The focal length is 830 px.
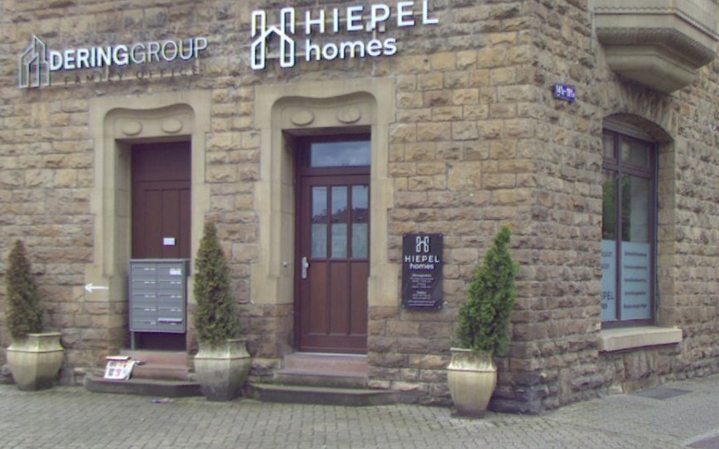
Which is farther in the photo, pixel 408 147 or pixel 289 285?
pixel 289 285

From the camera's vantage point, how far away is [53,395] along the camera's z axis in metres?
9.55

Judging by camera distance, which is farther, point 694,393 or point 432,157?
point 694,393

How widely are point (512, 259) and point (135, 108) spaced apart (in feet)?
16.3

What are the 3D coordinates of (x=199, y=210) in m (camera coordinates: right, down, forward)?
(-1.92, -0.16, 9.93)

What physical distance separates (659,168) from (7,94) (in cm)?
888

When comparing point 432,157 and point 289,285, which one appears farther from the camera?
point 289,285

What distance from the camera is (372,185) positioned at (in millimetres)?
9391

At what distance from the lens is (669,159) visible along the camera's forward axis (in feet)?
38.7

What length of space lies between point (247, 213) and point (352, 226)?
1.28 m

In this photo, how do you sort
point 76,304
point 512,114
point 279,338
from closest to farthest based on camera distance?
point 512,114 → point 279,338 → point 76,304

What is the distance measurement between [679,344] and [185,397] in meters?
6.73

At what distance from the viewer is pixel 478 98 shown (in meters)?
9.04

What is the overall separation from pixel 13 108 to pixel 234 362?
4547 mm

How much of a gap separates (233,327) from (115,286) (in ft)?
6.74

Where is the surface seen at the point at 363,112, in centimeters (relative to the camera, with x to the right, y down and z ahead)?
(4, -121, 950)

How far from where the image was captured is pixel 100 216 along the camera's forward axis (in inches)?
407

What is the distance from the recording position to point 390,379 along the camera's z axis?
30.0ft

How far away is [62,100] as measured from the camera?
10548 millimetres

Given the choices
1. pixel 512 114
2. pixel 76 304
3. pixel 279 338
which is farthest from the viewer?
pixel 76 304

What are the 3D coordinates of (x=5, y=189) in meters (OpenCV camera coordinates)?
(-4.62, -0.44, 10.73)

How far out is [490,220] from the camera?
29.4 ft

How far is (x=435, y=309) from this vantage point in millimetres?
9042
